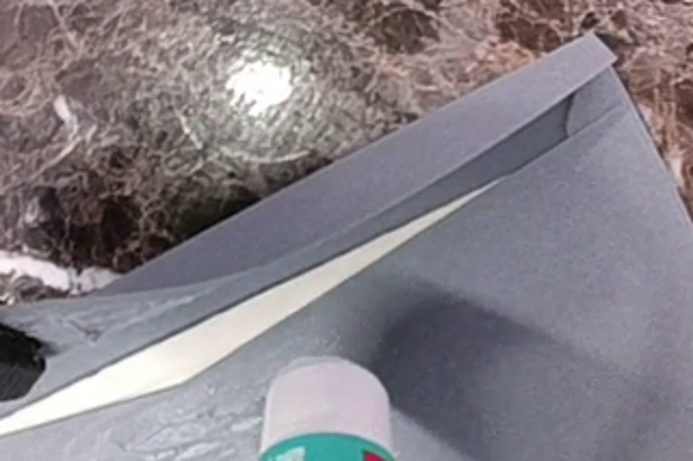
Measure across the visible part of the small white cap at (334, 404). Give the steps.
Physical size ≈ 2.0 cm
Endpoints: (267, 404), (388, 404)
Size in pixels = 388 - 267 = 121 px
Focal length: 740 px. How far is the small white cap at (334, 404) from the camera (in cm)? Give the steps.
Distance = focal length · physical size / size in pixels = 740 · 2.0 / 121 = 12.2 cm
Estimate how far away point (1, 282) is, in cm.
17.7
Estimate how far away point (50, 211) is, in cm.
17.3
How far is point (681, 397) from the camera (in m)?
0.13
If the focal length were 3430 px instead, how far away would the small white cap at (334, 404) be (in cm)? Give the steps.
Distance = focal length · physical size / size in pixels = 3430 · 2.0 / 121 = 56.7 cm
